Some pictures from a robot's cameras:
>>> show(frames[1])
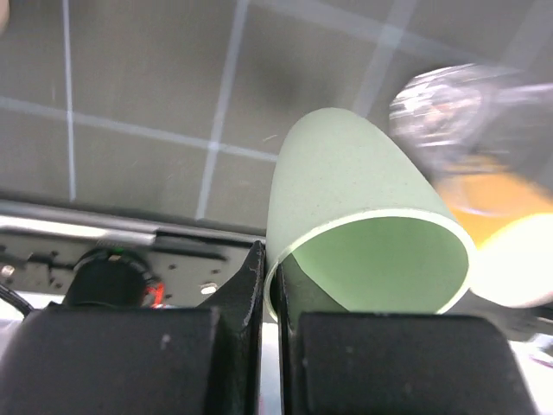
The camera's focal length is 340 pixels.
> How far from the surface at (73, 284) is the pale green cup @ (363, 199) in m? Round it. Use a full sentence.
The direct distance between the pale green cup @ (363, 199) and the surface at (73, 284) works out to 0.27 m.
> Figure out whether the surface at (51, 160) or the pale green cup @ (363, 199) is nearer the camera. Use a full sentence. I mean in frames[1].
Looking at the pale green cup @ (363, 199) and the surface at (51, 160), what sits nearer the lens is the pale green cup @ (363, 199).
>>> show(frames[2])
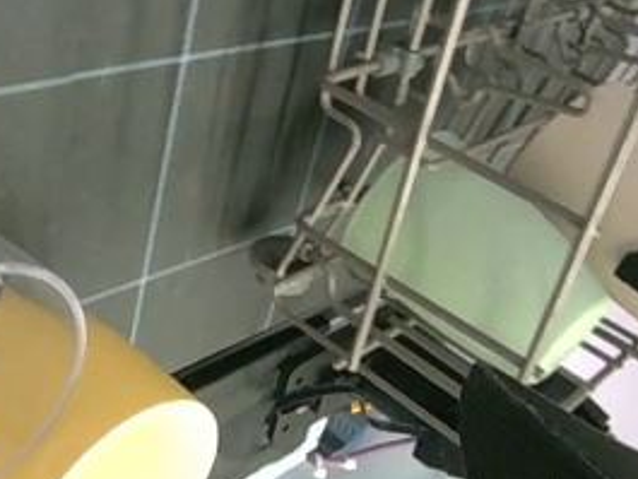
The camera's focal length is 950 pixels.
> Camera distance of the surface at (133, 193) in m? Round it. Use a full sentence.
Measured from the camera, the surface at (133, 193) is 0.39 m away.
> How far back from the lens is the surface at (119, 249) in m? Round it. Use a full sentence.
Measured from the camera, the surface at (119, 249) is 0.40 m away.
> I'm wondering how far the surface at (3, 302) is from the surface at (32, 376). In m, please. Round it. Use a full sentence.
The distance separating the surface at (32, 376) and the surface at (3, 302) is roughly 0.03 m.
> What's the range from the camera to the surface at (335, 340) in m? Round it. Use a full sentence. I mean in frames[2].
Seen from the camera, the surface at (335, 340) lies at a depth of 0.60 m.
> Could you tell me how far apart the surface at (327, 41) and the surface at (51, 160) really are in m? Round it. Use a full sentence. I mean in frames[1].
The real-world distance between the surface at (327, 41) and the surface at (51, 160) is approximately 0.22 m.
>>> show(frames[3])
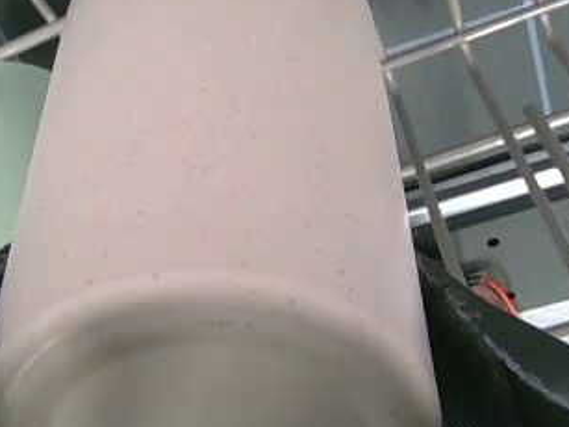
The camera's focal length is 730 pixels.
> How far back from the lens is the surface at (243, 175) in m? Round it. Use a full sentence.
The image puts the surface at (243, 175) at a depth of 0.10 m.
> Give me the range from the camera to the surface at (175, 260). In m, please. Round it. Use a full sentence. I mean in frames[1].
The depth of the surface at (175, 260) is 0.32 m.
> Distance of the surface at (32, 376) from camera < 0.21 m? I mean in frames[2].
no
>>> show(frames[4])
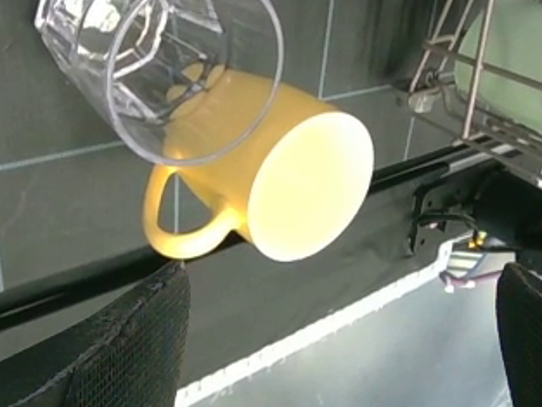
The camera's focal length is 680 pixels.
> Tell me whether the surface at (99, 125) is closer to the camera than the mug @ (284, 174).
no
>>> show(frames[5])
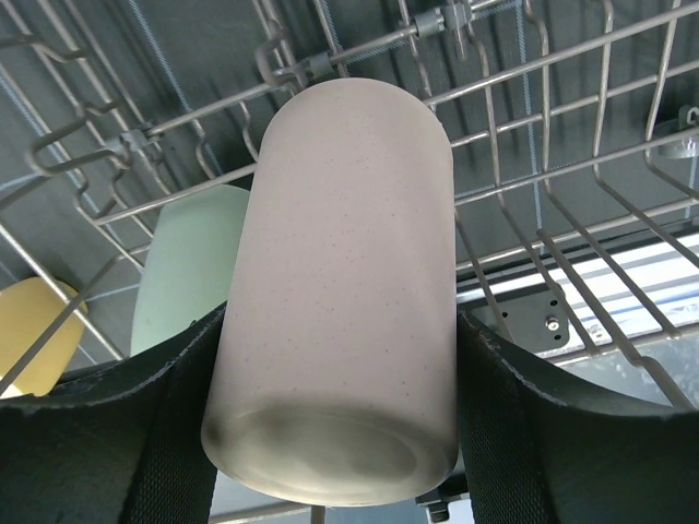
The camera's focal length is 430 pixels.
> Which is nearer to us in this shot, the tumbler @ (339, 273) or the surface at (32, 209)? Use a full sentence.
For the tumbler @ (339, 273) versus the surface at (32, 209), closer to the camera is the tumbler @ (339, 273).
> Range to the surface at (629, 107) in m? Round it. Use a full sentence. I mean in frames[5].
From where the picture was taken, the surface at (629, 107) is about 0.27 m away.
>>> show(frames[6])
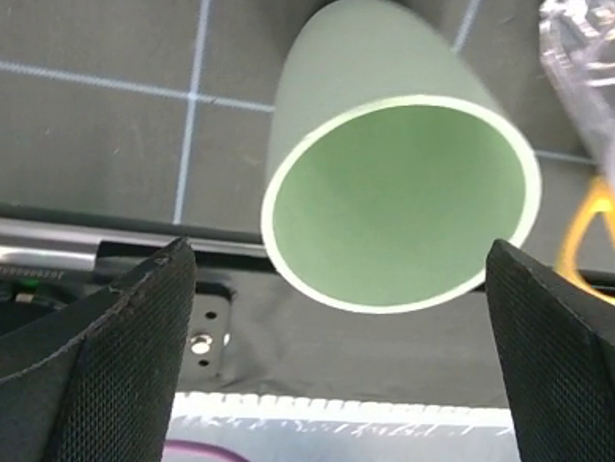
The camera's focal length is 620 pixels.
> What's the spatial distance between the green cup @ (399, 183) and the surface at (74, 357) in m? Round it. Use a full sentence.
The real-world distance between the green cup @ (399, 183) and the surface at (74, 357) is approximately 0.16 m.
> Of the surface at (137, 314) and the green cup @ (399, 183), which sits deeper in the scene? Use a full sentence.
Of the surface at (137, 314) and the green cup @ (399, 183), the one sitting further away is the green cup @ (399, 183).
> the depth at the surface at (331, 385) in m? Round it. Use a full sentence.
The camera is separated from the surface at (331, 385) by 0.39 m.
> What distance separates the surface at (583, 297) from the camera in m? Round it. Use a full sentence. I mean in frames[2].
The distance between the camera and the surface at (583, 297) comes out to 0.41 m.
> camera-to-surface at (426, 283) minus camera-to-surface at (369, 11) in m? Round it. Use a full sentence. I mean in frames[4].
The depth gap between the surface at (369, 11) and the farther surface at (426, 283) is 0.21 m.
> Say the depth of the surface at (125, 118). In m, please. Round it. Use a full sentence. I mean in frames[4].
In camera coordinates, the surface at (125, 118) has a depth of 0.31 m.
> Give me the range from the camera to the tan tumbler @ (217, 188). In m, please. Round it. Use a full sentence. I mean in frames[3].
Relative to the camera, the tan tumbler @ (217, 188) sits at a depth of 0.10 m.
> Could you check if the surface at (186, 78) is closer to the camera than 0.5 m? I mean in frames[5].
yes
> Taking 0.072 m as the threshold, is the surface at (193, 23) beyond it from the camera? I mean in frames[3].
yes
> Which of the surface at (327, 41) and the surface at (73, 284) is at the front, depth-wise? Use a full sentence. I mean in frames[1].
In the depth comparison of the surface at (327, 41) and the surface at (73, 284), the closer one is the surface at (327, 41).
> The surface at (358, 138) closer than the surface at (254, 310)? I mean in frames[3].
no
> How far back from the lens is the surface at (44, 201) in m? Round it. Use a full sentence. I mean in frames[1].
The image puts the surface at (44, 201) at a depth of 0.28 m.
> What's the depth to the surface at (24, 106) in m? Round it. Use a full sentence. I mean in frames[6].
Measured from the camera, the surface at (24, 106) is 0.26 m away.
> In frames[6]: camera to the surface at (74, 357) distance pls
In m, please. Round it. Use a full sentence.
The distance from the camera to the surface at (74, 357) is 0.09 m.
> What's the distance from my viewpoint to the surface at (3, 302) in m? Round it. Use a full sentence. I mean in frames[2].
The surface at (3, 302) has a depth from the camera of 0.30 m.
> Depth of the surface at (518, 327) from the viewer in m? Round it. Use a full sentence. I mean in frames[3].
The distance from the camera to the surface at (518, 327) is 0.10 m.
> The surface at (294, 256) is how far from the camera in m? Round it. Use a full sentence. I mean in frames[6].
The surface at (294, 256) lies at roughly 0.19 m from the camera.
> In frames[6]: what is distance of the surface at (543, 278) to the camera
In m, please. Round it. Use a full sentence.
The distance between the camera and the surface at (543, 278) comes out to 0.12 m.
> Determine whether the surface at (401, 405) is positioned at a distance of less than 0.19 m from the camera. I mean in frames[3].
yes
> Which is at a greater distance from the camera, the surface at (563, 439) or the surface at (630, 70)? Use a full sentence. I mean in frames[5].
Checking the surface at (563, 439) against the surface at (630, 70), the farther from the camera turns out to be the surface at (630, 70).
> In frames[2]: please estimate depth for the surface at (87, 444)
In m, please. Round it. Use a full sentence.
The surface at (87, 444) lies at roughly 0.28 m from the camera.
